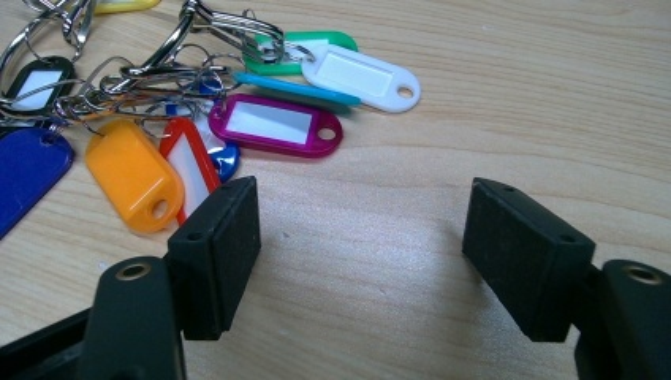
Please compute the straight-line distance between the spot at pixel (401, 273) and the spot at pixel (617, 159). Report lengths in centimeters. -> 9.2 centimeters.
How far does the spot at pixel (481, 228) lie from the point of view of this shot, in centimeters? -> 8.6 centimeters.
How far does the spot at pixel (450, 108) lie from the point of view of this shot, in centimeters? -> 13.4 centimeters.
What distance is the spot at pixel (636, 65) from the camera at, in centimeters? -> 14.5 centimeters.
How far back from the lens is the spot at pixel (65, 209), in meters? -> 0.112 meters.
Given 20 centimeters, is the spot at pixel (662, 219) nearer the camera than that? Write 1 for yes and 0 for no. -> 1
